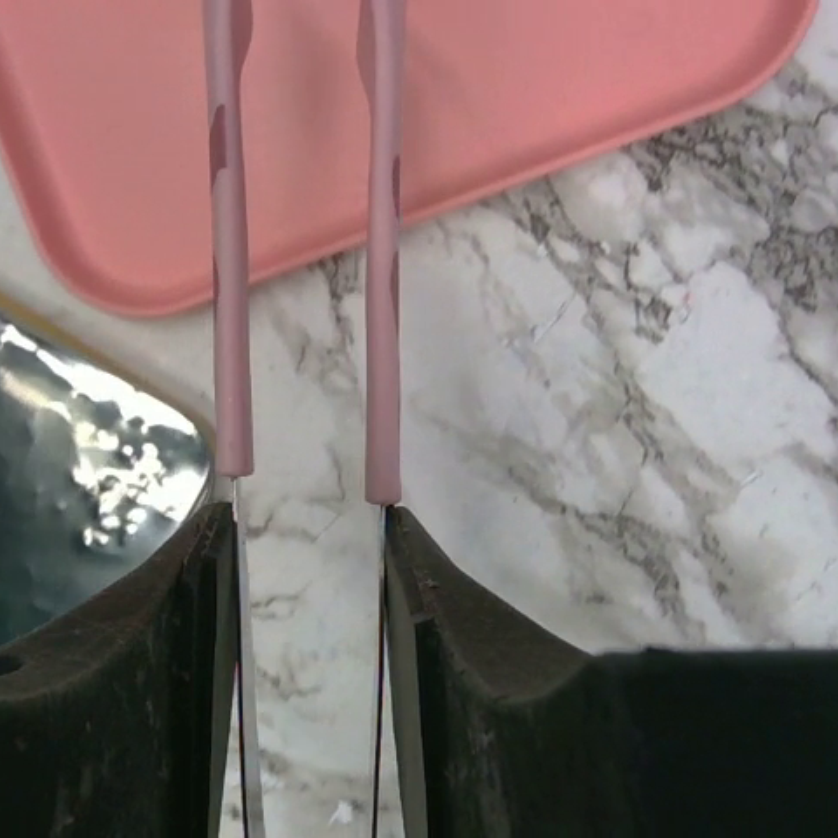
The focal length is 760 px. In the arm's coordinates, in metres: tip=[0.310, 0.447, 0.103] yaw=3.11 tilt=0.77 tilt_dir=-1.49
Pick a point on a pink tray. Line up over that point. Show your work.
Pink tray: at (547, 79)
Spot straight below the gripper: (350, 456)
Error right in the picture ≈ 0.055 m
Error up in the picture ≈ 0.105 m
Picture right, in the arm's axes = (cos(yaw), sin(yaw)) = (cos(3.11), sin(3.11)) = (-1.000, 0.032)
Picture up, in the arm's axes = (-sin(yaw), cos(yaw)) = (-0.032, -1.000)
Move = error right × picture right + error up × picture up = 0.055 × (-1.000, 0.032) + 0.105 × (-0.032, -1.000) = (-0.058, -0.103) m
New position = tip + move = (0.310, 0.447) + (-0.058, -0.103) = (0.252, 0.344) m
Distance to move = √((-0.058)² + (-0.103)²) = 0.118 m
Lined up before the move (within 0.02 m)? 0.118 ≥ 0.02, so no
